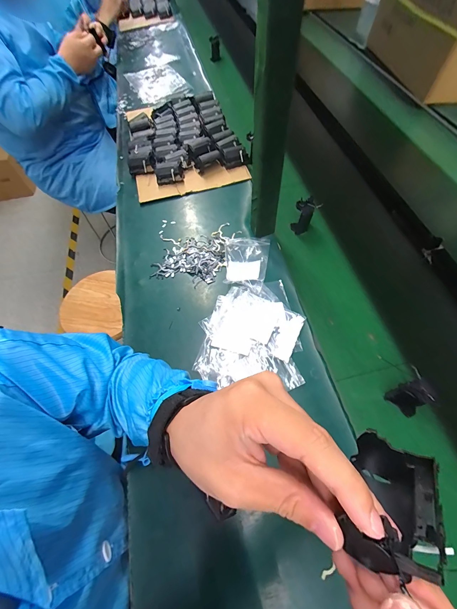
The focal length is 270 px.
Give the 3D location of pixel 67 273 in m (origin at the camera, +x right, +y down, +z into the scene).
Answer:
(-0.918, -0.177, 1.542)

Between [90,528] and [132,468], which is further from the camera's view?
[132,468]

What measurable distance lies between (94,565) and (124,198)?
71.2cm

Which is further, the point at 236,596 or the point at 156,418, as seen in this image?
the point at 236,596

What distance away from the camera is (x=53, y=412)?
28.6cm

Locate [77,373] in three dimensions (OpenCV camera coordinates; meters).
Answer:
(-0.170, 0.077, 0.304)

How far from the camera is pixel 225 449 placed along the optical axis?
0.162 m

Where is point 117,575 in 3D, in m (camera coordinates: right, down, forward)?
(-0.135, 0.332, 0.332)

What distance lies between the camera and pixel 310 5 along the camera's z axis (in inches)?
48.23

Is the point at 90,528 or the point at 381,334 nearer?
the point at 90,528

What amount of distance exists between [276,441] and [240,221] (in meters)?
0.547

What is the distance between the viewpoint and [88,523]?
0.289 m

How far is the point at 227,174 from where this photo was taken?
71.3 centimetres

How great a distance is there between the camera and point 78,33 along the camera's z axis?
0.750 metres

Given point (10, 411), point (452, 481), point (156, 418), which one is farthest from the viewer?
point (452, 481)

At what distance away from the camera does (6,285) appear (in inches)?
59.49

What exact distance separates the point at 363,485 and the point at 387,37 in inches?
57.69

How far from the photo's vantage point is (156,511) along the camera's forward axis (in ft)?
1.245

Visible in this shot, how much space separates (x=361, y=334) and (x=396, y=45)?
3.642 feet

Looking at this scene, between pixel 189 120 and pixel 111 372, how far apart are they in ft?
2.527

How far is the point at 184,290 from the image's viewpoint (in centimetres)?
55.3

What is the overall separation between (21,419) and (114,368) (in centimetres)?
11.1

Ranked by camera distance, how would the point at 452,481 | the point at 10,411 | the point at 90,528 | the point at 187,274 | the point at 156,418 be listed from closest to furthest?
the point at 156,418 < the point at 10,411 < the point at 90,528 < the point at 452,481 < the point at 187,274
